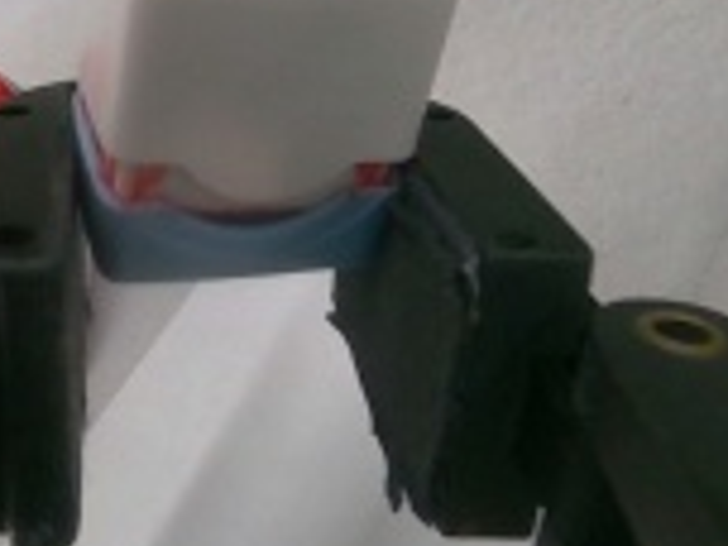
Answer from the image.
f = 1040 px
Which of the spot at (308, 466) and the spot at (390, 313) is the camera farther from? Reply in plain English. The spot at (308, 466) is deeper.
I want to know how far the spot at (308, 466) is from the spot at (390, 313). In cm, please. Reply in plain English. Somewhere around 5 cm.
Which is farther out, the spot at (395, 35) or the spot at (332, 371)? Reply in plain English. The more distant is the spot at (332, 371).
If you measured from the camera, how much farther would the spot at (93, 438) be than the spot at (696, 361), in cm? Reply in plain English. By about 6 cm.
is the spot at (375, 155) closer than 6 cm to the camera No
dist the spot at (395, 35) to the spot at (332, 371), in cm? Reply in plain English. Close to 7 cm.
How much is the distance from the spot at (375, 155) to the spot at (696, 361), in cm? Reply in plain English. I get 3 cm.
